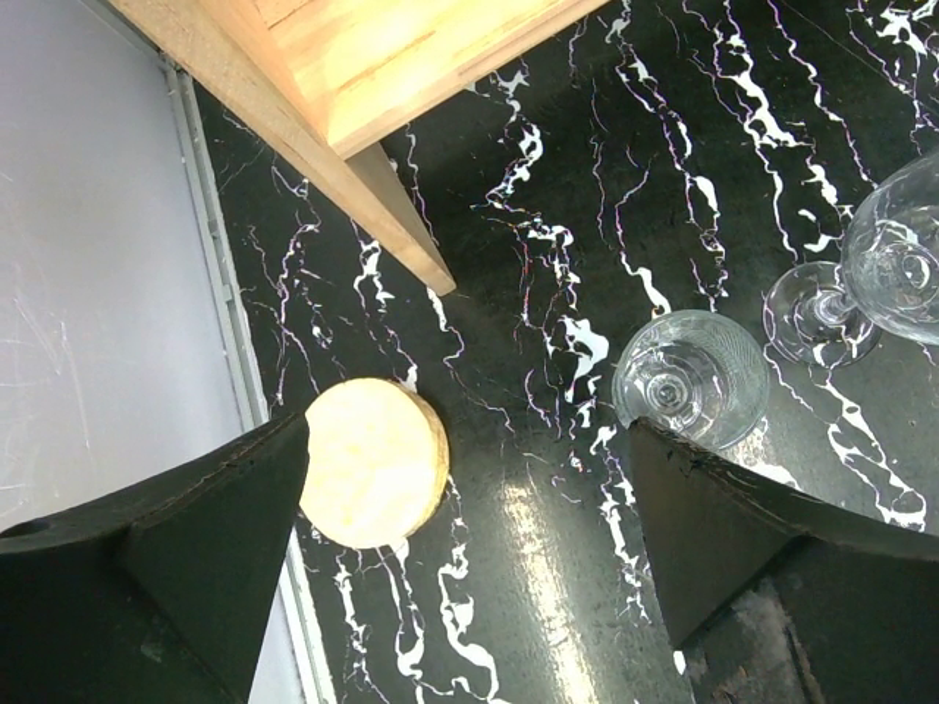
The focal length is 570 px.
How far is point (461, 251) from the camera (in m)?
0.413
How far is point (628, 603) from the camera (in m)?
0.362
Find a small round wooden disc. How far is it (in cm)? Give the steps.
Position in the image: (379, 455)
Endpoints: (371, 545), (380, 380)
Span in pixels = √((380 − 371)² + (545 − 380)²) = 165 px
True span ≈ 10.5 cm
Distance from the camera = focal length × true span / span in pixels = 570 × 10.5 / 165 = 36.3 cm
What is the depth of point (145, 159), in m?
0.447
